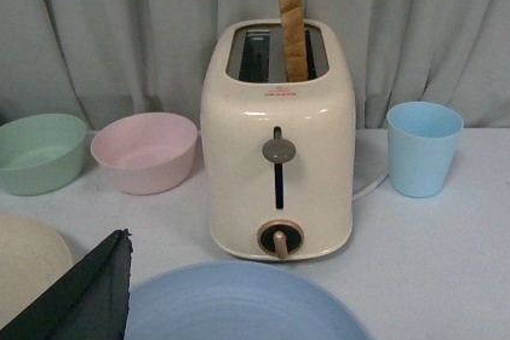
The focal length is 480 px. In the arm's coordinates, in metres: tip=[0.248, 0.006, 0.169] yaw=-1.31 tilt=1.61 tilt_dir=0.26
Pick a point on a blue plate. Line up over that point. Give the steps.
Blue plate: at (240, 335)
Spot straight below the gripper: below the image
Error right in the image ~ -0.038 m
Error up in the image ~ 0.168 m
Image right, in the arm's axes = (cos(yaw), sin(yaw)) = (cos(-1.31), sin(-1.31)) = (0.258, -0.966)
Image up, in the arm's axes = (-sin(yaw), cos(yaw)) = (0.966, 0.258)
Move = error right * image right + error up * image up = -0.038 * (0.258, -0.966) + 0.168 * (0.966, 0.258) = (0.152, 0.080) m
New position = tip + move = (0.248, 0.006) + (0.152, 0.080) = (0.400, 0.086) m
Distance to move = sqrt(0.152**2 + 0.080**2) = 0.172 m
Lined up before moving (within 0.02 m)? 0.172 >= 0.02, so no
